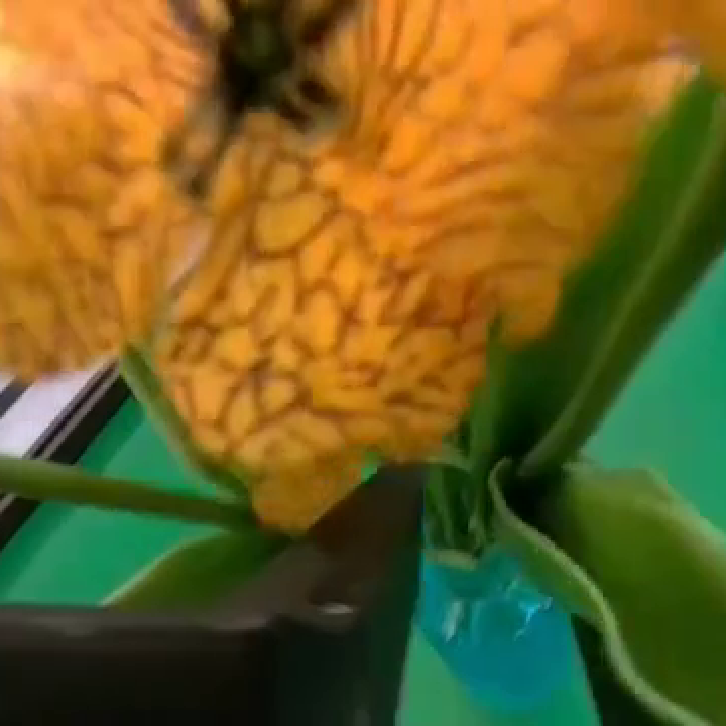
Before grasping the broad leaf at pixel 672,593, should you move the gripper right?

yep

